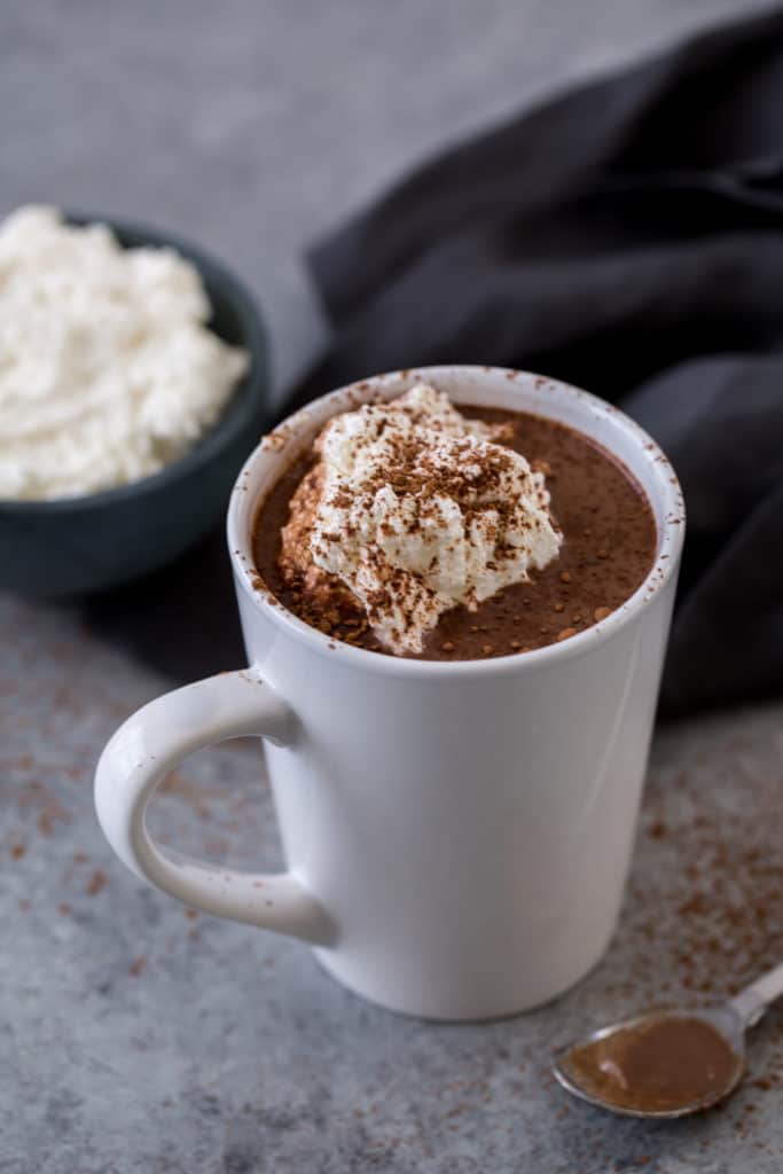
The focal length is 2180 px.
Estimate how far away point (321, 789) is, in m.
0.427
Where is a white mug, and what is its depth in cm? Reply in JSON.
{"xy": [424, 761], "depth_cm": 40.9}
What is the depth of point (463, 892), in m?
0.437
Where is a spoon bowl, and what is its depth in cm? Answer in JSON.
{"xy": [639, 1027], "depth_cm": 45.5}
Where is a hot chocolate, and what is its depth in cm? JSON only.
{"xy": [454, 530], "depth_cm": 40.6}
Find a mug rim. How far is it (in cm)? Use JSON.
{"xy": [462, 667], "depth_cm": 39.1}
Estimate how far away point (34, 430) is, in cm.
53.1
